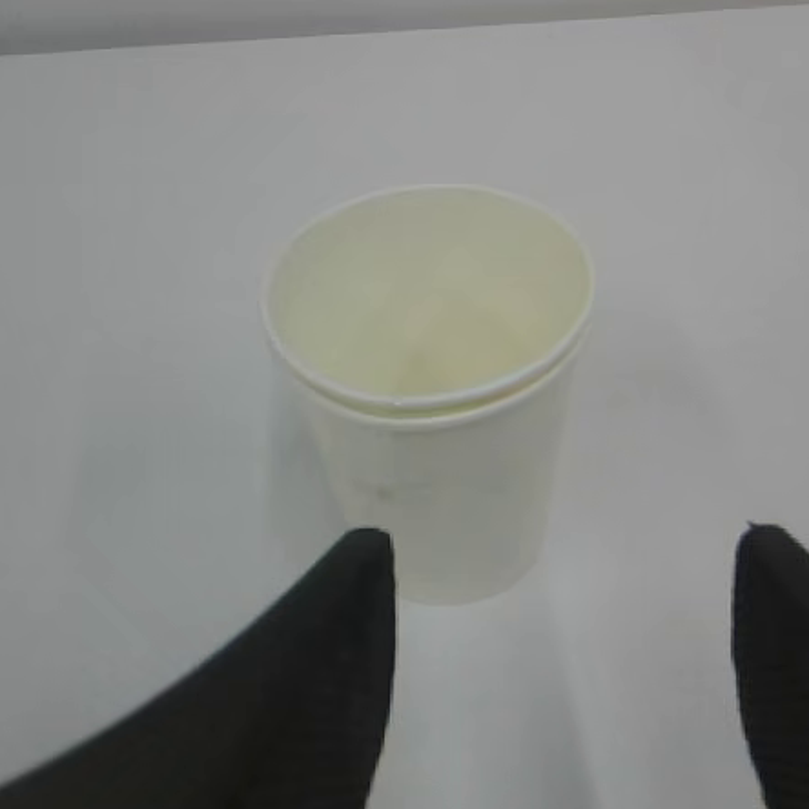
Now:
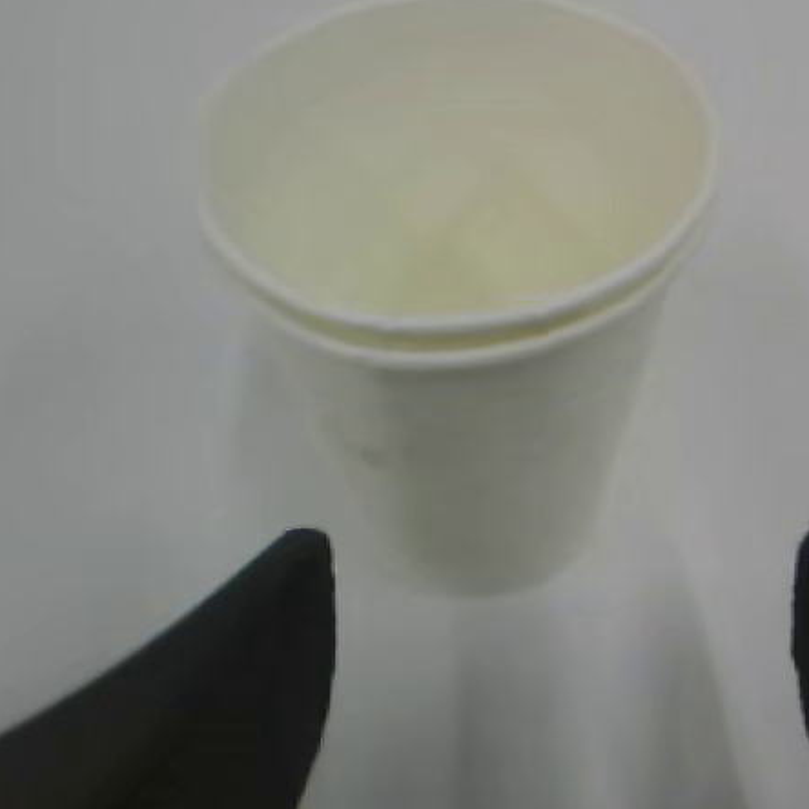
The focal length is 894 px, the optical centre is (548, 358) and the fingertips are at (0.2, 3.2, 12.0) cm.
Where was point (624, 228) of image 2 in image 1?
[535, 329]
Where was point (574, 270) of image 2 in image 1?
[506, 358]
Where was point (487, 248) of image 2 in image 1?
[446, 347]
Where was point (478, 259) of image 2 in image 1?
[440, 355]
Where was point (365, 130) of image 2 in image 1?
[365, 272]
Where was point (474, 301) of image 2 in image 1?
[439, 384]
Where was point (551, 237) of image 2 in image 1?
[489, 337]
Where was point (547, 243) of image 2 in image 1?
[487, 341]
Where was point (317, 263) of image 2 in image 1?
[336, 361]
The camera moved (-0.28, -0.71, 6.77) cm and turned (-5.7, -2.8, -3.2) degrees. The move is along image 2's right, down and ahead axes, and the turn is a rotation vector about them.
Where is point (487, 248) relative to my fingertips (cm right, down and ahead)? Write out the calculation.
In image 1: (446, 347)
Lens distortion: small
Without the rotation = (446, 347) rotated by (5.7, 2.8, 3.2) degrees = (493, 253)
Shift in x = 493 - 487 = 6 px, too small to triangulate
Depth by eye ≈ 17.2 cm
Right of the camera = (x - centre x) · depth / focal length = (487 - 548) · 17.2 / 894 = -1.2 cm
Down from the camera = (y - centre y) · depth / focal length = (248 - 358) · 17.2 / 894 = -2.1 cm
From the fingertips = (right, down, depth) - fingertips = (-1.2, -2.1, 17.2) - (0.2, 3.2, 12.0) = (-1.4, -5.3, 5.2) cm
Would the fingertips close on that exact spot? no
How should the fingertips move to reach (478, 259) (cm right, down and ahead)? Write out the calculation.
In image 1: (440, 355)
Lens distortion: small
Without the rotation = (440, 355) rotated by (5.7, 2.8, 3.2) degrees = (486, 261)
Shift in x = 486 - 478 = 8 px, too small to triangulate
Depth by eye ≈ 17.3 cm
Right of the camera = (x - centre x) · depth / focal length = (478 - 548) · 17.3 / 894 = -1.4 cm
Down from the camera = (y - centre y) · depth / focal length = (259 - 358) · 17.3 / 894 = -1.9 cm
From the fingertips = (right, down, depth) - fingertips = (-1.4, -1.9, 17.3) - (0.2, 3.2, 12.0) = (-1.6, -5.1, 5.3) cm
Would the fingertips close on that exact spot? no
